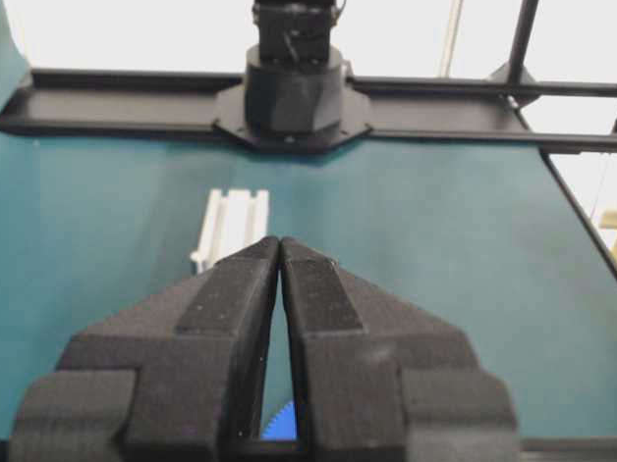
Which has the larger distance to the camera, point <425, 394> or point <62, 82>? point <62, 82>
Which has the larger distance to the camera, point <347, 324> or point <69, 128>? point <69, 128>
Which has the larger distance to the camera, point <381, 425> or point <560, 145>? point <560, 145>
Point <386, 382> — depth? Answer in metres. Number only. 0.089
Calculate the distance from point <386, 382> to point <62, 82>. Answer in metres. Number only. 0.835
